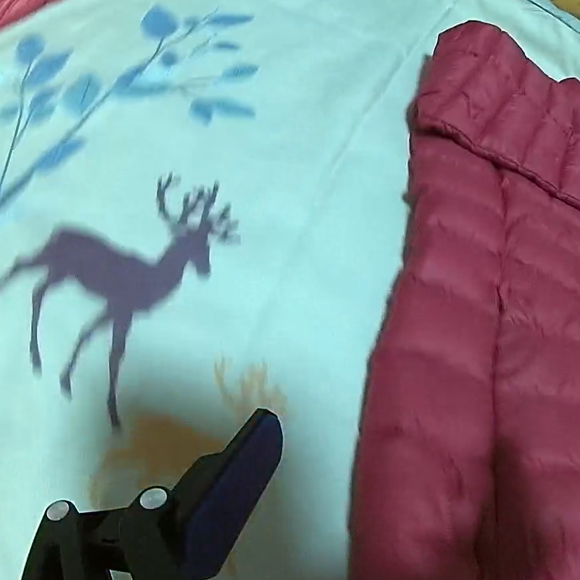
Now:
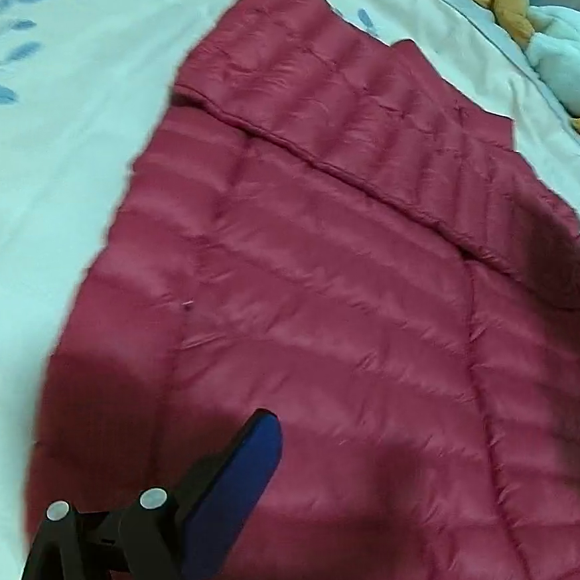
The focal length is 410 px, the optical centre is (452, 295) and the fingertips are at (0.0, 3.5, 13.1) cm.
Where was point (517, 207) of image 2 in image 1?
out of view
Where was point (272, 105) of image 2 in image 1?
[510, 141]
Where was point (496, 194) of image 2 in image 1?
out of view
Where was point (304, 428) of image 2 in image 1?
out of view
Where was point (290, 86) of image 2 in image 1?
[521, 125]
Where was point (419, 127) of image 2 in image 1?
out of view
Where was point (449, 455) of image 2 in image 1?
out of view
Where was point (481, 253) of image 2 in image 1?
out of view
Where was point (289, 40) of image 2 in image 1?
[508, 83]
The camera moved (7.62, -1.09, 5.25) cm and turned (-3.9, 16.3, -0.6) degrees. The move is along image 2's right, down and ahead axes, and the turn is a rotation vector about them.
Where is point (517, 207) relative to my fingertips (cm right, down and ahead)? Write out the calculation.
Match in image 1: out of view, so can't triangulate
Depth by eye ≈ 36.3 cm
Right of the camera ≈ 5.9 cm
Down from the camera ≈ -8.0 cm
From the fingertips = (right, down, depth) - fingertips = (5.9, -8.0, 36.3) - (0.0, 3.5, 13.1) = (5.9, -11.5, 23.2) cm
If I closed now, would that point be between the fingertips? no
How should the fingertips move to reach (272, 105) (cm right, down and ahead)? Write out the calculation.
Match in image 1: (510, 141)
Lens distortion: too large to triangulate
Depth by eye ≈ 20.9 cm
Right of the camera ≈ -10.8 cm
Down from the camera ≈ -11.4 cm
From the fingertips = (right, down, depth) - fingertips = (-10.8, -11.4, 20.9) - (0.0, 3.5, 13.1) = (-10.8, -14.9, 7.8) cm
If I closed now, would that point be between the fingertips? no
